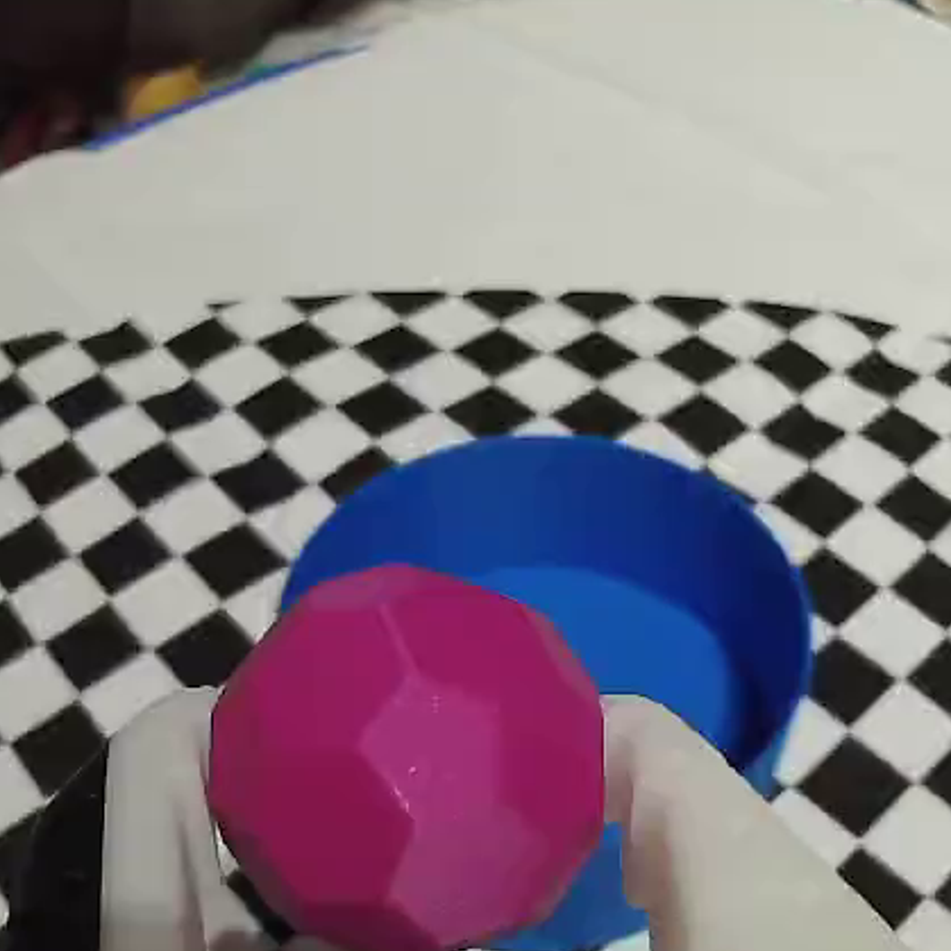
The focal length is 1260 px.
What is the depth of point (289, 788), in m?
0.11
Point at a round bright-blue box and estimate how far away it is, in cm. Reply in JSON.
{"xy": [645, 559], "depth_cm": 28.0}
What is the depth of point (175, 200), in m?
0.42
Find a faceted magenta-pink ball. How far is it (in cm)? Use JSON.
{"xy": [407, 747], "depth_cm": 10.5}
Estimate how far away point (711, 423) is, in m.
0.33
